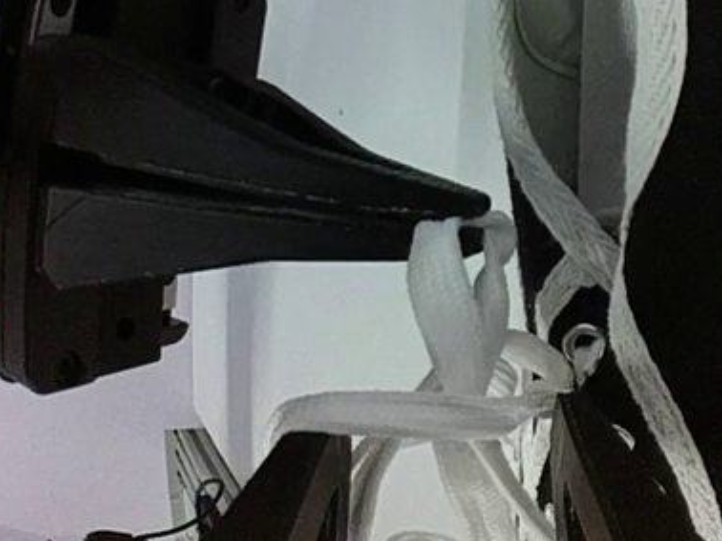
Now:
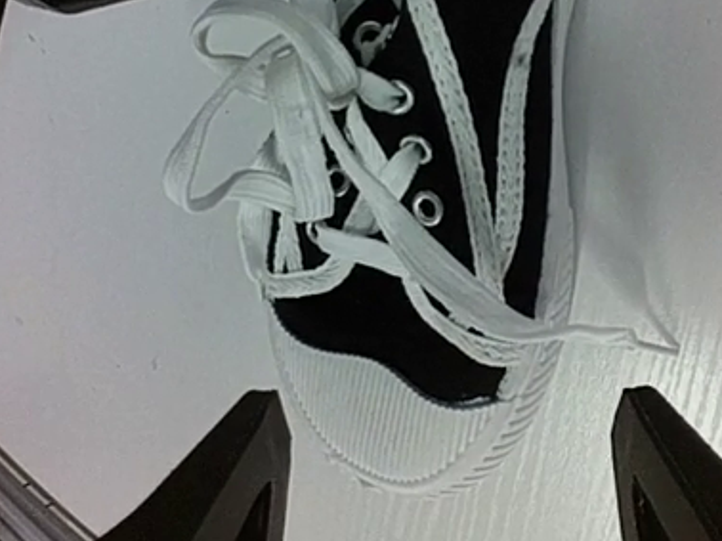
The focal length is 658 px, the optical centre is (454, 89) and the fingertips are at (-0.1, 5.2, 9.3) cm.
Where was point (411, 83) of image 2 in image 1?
[628, 428]
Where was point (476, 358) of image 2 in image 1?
out of view
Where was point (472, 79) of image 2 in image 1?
[705, 429]
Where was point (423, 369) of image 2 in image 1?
out of view
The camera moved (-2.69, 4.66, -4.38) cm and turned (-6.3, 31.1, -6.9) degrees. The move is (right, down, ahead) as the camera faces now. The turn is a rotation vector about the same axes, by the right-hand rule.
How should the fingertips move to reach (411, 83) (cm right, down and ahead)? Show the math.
Same point in image 1: (628, 428)
Lens distortion: too large to triangulate
Depth by eye ≈ 14.5 cm
Right of the camera = (x - centre x) · depth / focal length = (411 - 454) · 14.5 / 658 = -0.9 cm
Down from the camera = (y - centre y) · depth / focal length = (83 - 89) · 14.5 / 658 = -0.1 cm
From the fingertips = (right, down, depth) - fingertips = (-0.9, -0.1, 14.5) - (-0.1, 5.2, 9.3) = (-0.8, -5.3, 5.2) cm
Between the fingers? no
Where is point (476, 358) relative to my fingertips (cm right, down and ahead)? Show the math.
Same point in image 1: out of view, so can't triangulate
Depth by eye ≈ 15.7 cm
Right of the camera ≈ 0.6 cm
Down from the camera ≈ 6.8 cm
From the fingertips = (right, down, depth) - fingertips = (0.6, 6.8, 15.7) - (-0.1, 5.2, 9.3) = (0.7, 1.6, 6.4) cm
Between the fingers? no
